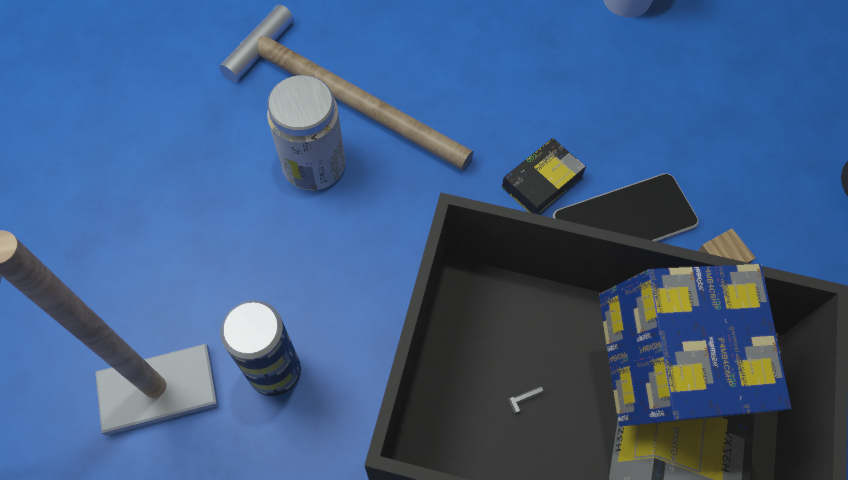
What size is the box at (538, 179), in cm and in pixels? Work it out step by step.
Physical size ≈ 8.2 cm
Endpoints: (516, 199), (570, 153)
Apparent size = √((570 - 516)² + (199 - 153)²) = 71 px
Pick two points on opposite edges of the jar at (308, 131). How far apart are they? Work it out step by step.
Physical size ≈ 6.7 cm
Endpoints: (274, 140), (339, 124)
Apparent size = √((339 - 274)² + (140 - 124)²) = 67 px
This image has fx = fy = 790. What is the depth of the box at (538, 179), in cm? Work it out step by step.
Depth = focal length × physical size / apparent size = 790 × 8.2 / 71 = 91.2 cm
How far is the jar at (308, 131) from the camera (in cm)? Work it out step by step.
Depth = focal length × physical size / apparent size = 790 × 6.7 / 67 = 79.0 cm
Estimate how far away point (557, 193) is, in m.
0.86
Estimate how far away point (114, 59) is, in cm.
95.2
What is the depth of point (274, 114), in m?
0.77
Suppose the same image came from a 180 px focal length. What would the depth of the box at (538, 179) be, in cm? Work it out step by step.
Depth = focal length × physical size / apparent size = 180 × 8.2 / 71 = 20.8 cm
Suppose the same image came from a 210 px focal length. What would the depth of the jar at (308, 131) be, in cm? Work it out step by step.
Depth = focal length × physical size / apparent size = 210 × 6.7 / 67 = 21.0 cm
